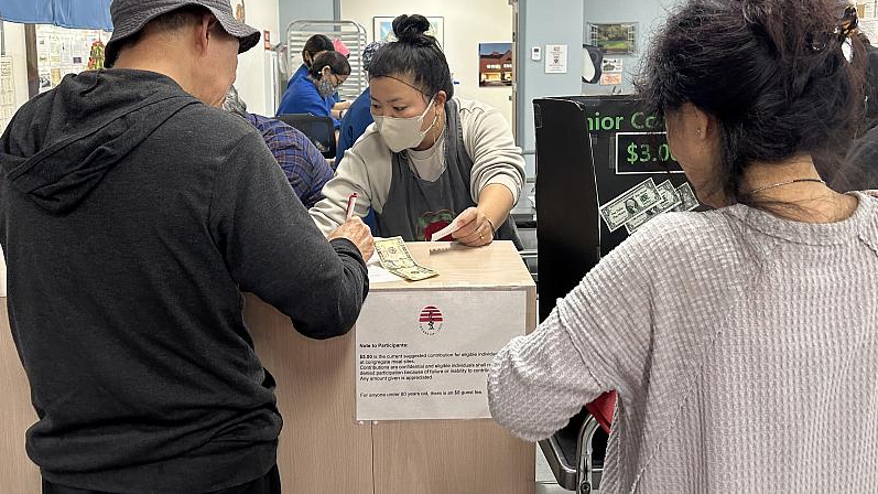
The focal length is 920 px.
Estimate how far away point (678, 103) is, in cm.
112.6
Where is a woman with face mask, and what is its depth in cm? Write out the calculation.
Pixel: (427, 152)
Opposite edges: (392, 24), (454, 238)
Span in pixels = sqrt((454 - 392)**2 + (238 - 24)**2) = 223 px
Physical span ~ 47.6 cm
Depth = focal length * physical span / span in pixels = 920 * 47.6 / 223 = 196.4 cm
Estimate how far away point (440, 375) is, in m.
1.432
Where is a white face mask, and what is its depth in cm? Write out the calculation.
Pixel: (403, 130)
Opposite edges: (381, 136), (435, 121)
Span in pixels = sqrt((435 - 381)**2 + (136 - 121)**2) = 56 px
Physical span ~ 11.7 cm
Depth = focal length * physical span / span in pixels = 920 * 11.7 / 56 = 192.2 cm
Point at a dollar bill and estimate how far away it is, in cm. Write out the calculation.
Pixel: (401, 259)
Opposite edges: (375, 240), (427, 278)
Span in pixels = sqrt((427 - 375)**2 + (278 - 240)**2) = 64 px
Physical span ~ 10.6 cm
Depth = focal length * physical span / span in pixels = 920 * 10.6 / 64 = 152.4 cm
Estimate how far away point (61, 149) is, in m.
1.176
